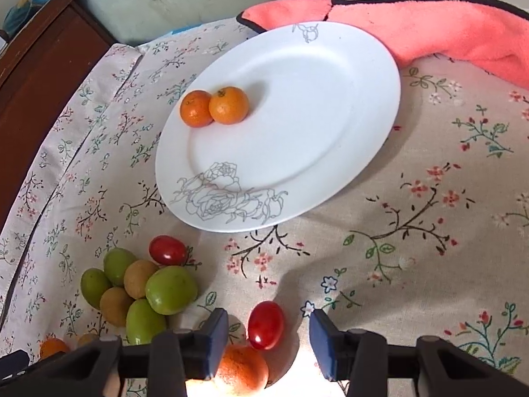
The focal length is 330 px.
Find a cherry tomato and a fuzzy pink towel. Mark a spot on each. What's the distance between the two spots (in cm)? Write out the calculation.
Cherry tomato: at (266, 321), depth ~ 17.2 cm
Fuzzy pink towel: at (483, 30), depth ~ 15.8 cm
Difference across the image ~ 23.8 cm
Depth difference = 17.2 - 15.8 = 1.4 cm
Total distance = sqrt(difference across the image**2 + depth difference**2) = sqrt(23.8**2 + 1.4**2) = 23.8 cm
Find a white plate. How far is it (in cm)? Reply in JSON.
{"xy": [321, 85], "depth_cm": 23.0}
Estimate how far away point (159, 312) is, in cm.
19.6
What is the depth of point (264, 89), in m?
0.256
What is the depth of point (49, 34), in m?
0.349
